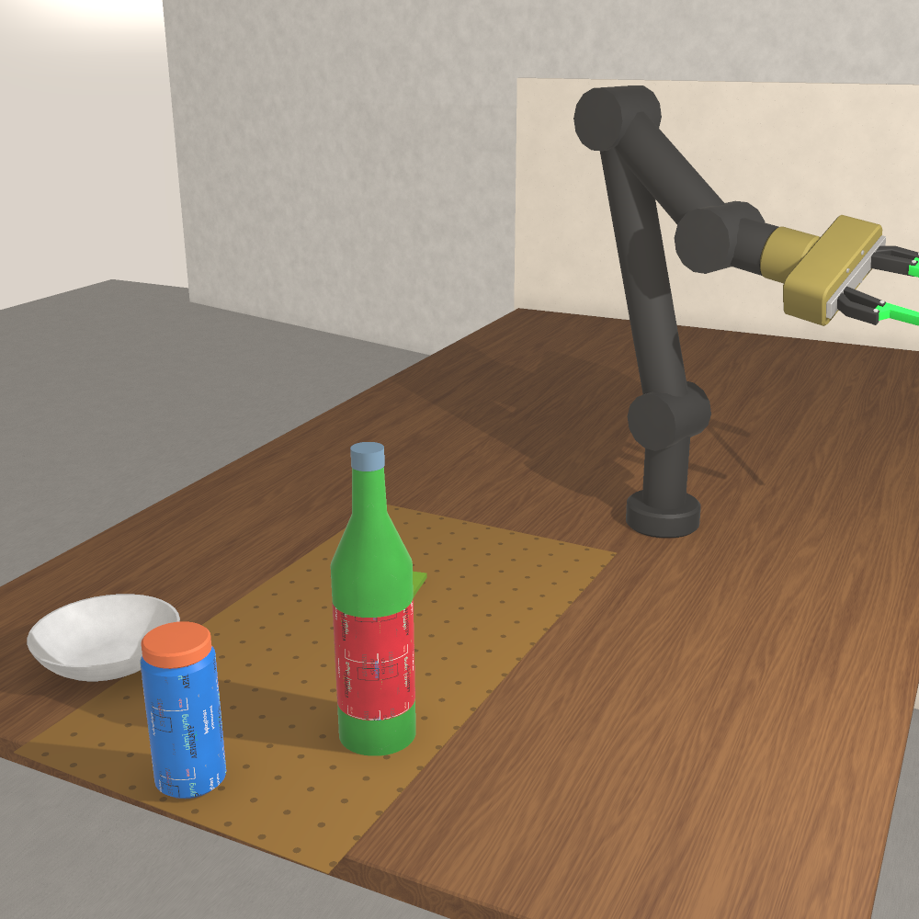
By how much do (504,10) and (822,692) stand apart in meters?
4.122

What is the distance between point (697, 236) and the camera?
1358 millimetres

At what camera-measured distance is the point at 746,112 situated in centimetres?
240.5

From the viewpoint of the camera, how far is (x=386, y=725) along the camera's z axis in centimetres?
107.4

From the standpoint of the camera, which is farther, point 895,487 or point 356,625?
point 895,487

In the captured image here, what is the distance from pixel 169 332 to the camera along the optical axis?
19.597 feet

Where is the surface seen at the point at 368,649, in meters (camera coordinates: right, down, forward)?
(-0.083, 0.175, 1.042)

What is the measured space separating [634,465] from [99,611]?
2.841 feet

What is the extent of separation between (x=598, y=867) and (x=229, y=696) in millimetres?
440

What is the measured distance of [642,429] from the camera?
151.2cm

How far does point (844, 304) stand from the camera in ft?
4.101

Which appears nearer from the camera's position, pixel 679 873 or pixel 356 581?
pixel 679 873

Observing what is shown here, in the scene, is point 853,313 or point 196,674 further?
point 853,313

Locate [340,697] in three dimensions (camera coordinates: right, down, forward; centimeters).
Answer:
(-11.4, 22.7, 108.2)

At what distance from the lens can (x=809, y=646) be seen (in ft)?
4.176

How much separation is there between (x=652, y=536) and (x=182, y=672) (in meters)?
0.761

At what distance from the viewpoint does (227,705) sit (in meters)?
1.166
